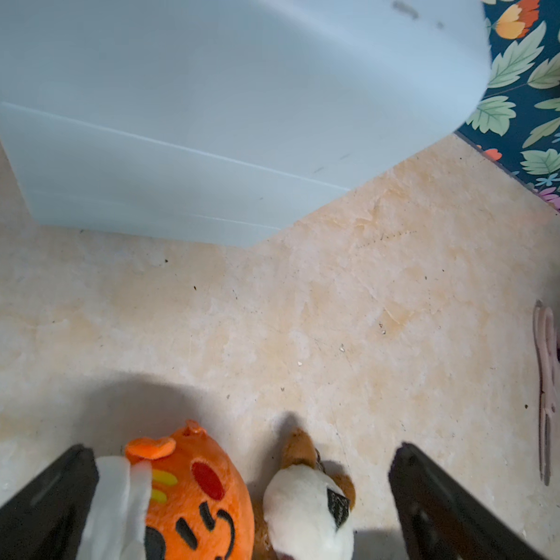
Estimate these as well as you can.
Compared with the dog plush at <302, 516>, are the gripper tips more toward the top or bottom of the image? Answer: The gripper tips are closer to the top edge than the dog plush at <302, 516>.
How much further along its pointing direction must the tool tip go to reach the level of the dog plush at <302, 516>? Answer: It's 4.5cm.
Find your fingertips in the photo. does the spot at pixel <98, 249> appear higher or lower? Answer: In the photo, the spot at pixel <98, 249> appears higher than the fingertips.
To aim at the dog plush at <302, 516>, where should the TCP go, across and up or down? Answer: Adjust 3.2cm to the right and 11.4cm down.
